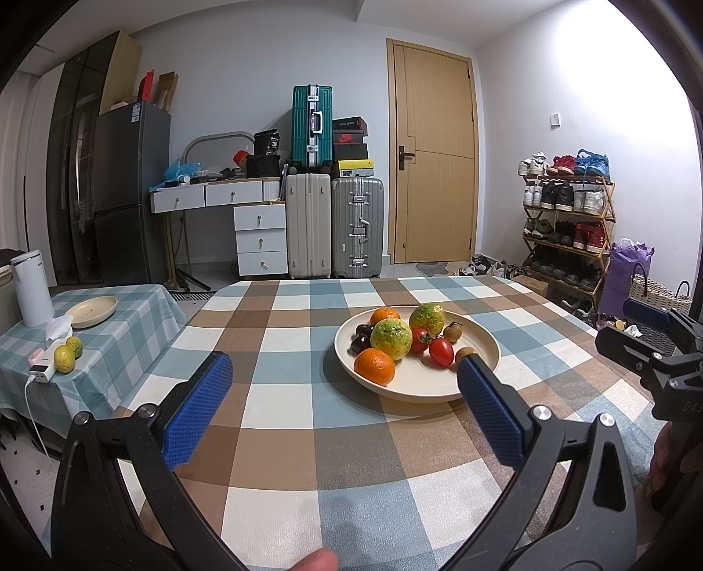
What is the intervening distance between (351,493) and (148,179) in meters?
2.208

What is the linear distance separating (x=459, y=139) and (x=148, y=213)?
2.886 meters

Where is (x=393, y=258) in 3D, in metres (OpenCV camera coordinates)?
(0.468, -0.157, 2.577)

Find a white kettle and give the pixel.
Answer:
(32, 288)

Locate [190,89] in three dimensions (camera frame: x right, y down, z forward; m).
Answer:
(-1.400, -1.683, 1.712)

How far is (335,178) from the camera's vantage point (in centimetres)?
182.9

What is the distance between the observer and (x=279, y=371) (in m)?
0.287

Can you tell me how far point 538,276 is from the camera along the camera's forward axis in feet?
4.949

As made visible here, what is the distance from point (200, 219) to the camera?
80.63 inches

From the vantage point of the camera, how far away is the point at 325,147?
1.723 m

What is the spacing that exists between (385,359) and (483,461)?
138mm

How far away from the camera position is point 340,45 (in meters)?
1.847

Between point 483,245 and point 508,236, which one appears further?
point 483,245

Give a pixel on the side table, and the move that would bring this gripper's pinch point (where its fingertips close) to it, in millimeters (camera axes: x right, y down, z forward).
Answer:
(145, 303), offset (-604, 52, 525)

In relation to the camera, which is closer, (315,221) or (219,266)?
(315,221)

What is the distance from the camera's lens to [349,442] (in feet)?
0.633

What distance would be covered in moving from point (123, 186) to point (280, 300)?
1908 millimetres

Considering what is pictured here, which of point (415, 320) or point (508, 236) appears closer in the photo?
point (415, 320)

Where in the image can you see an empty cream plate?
[93,311]

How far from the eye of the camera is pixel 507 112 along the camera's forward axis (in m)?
1.905
